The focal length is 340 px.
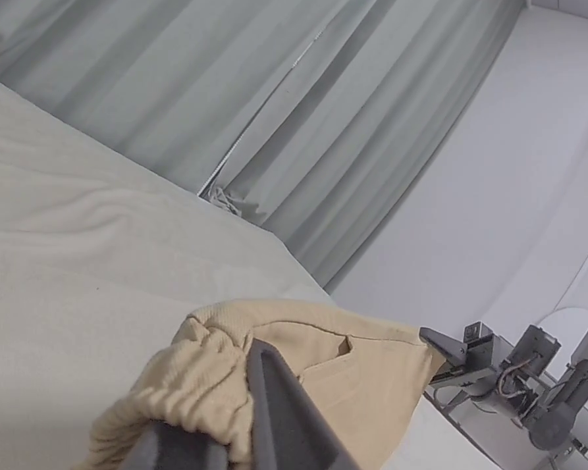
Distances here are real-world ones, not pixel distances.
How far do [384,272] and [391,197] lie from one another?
0.488m

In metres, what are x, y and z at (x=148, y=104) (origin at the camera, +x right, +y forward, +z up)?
(-0.478, 1.006, 0.424)

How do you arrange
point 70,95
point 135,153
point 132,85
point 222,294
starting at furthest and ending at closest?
point 135,153, point 132,85, point 70,95, point 222,294

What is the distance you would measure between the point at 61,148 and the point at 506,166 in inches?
95.58

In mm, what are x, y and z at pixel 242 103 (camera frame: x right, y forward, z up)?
(-186, 1215, 493)

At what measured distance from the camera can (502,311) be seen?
231.4 centimetres

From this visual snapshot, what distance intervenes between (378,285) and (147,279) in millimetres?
1940

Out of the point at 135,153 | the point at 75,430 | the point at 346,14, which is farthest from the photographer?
the point at 346,14

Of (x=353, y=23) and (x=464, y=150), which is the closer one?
(x=353, y=23)

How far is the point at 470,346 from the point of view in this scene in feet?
1.443

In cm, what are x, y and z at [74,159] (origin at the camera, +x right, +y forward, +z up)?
(-52.2, 69.6, 16.6)

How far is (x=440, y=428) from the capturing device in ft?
3.232

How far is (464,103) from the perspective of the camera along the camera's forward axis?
2.174 m

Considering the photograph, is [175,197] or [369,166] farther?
[369,166]

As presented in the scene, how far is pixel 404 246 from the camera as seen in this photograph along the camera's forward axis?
2.274 metres

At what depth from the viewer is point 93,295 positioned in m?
0.414

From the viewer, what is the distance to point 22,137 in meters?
0.560

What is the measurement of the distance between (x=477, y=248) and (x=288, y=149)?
1.441m

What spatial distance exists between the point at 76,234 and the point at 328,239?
65.19 inches

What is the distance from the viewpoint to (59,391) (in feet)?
0.879

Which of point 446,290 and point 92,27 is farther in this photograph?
point 446,290

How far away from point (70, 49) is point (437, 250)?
2.230 m

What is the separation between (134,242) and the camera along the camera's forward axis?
2.036ft
